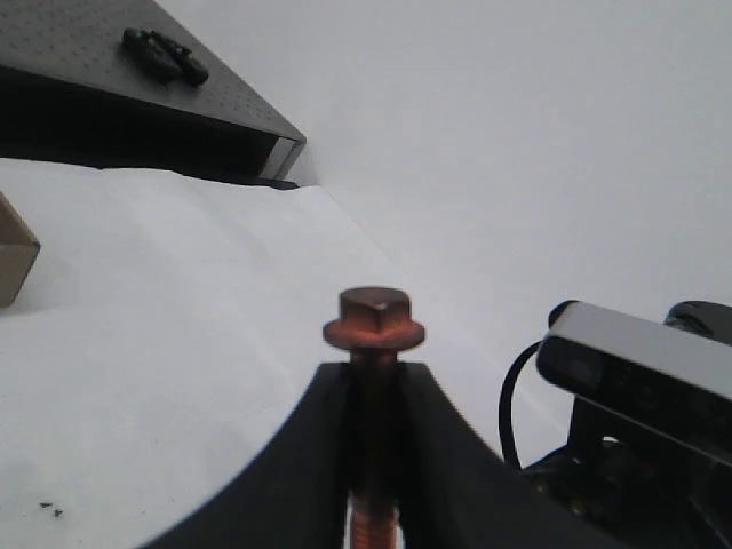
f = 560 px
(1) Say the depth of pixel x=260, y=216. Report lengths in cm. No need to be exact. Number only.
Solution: 68
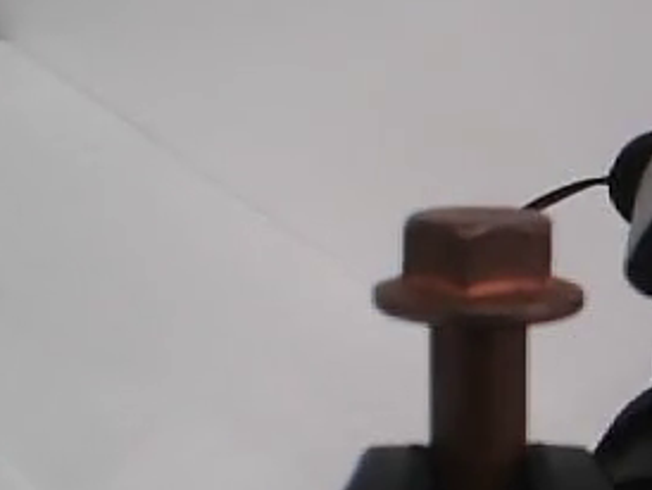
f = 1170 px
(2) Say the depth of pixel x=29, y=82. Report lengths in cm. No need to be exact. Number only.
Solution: 80
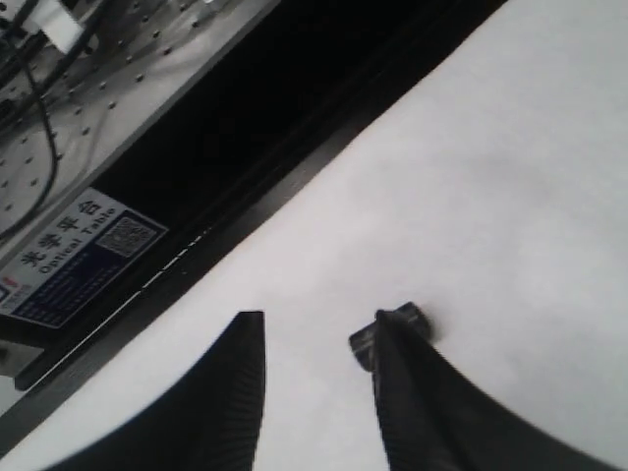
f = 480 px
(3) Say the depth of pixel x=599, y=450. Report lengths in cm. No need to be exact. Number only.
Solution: 18
